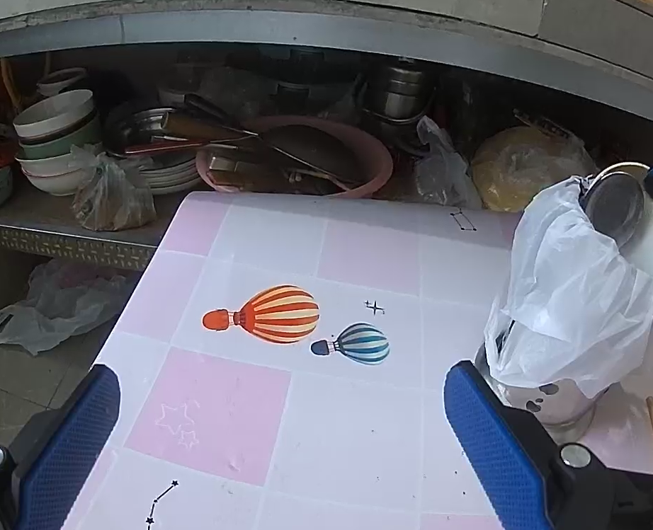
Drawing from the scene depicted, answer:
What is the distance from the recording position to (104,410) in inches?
3.87

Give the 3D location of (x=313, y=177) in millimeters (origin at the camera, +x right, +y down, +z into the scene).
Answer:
(-17, -116, 575)

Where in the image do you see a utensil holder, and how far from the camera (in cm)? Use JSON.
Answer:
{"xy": [556, 410], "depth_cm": 27.7}

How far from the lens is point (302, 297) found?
1.248ft

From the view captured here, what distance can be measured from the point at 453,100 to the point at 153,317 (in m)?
0.670

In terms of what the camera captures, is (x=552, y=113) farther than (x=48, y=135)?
Yes

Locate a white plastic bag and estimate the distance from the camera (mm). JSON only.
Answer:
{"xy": [574, 307], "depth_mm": 215}

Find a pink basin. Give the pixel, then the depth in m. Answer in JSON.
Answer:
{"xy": [302, 156], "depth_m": 0.595}

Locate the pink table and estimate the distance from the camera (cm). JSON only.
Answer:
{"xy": [352, 438], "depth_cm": 28.7}

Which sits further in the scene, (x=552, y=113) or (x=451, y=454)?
(x=552, y=113)

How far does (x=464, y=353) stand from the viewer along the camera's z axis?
0.352 metres

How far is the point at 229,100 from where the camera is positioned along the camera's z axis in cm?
70.4

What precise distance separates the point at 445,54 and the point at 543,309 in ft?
0.797

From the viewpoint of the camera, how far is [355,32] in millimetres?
343

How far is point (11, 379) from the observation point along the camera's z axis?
0.747 meters

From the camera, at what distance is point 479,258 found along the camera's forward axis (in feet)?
1.451

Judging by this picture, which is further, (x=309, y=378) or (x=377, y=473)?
(x=309, y=378)

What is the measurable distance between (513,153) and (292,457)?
1.517 feet

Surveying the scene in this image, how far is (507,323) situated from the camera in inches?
11.32

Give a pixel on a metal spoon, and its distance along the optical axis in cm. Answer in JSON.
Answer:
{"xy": [615, 204], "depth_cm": 24.8}

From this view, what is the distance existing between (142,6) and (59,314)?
0.786 m

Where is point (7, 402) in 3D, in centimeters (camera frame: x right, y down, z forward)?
(-66.4, 30.1, 70.4)
